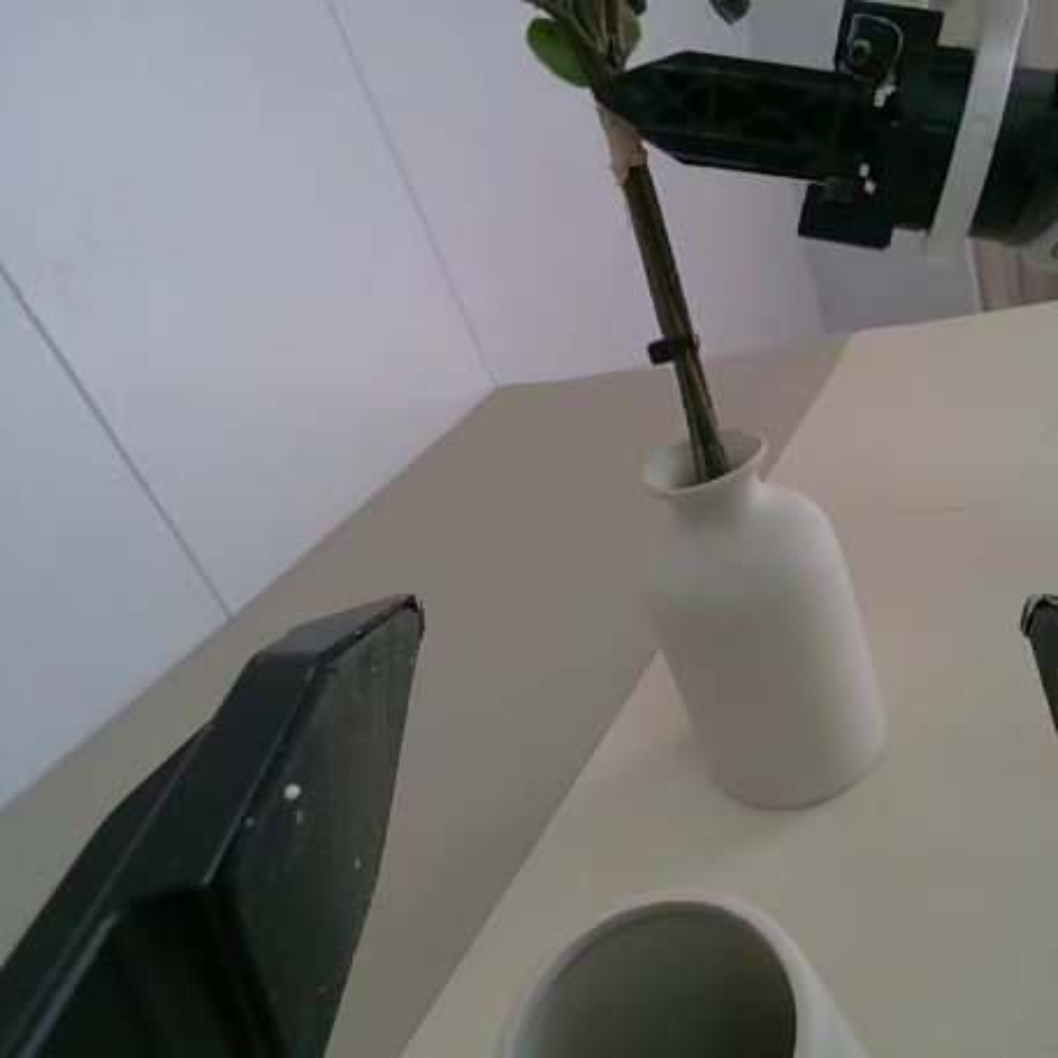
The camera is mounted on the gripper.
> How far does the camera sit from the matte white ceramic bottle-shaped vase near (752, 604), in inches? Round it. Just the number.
13
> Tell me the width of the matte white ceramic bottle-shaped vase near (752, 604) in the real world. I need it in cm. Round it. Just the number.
8
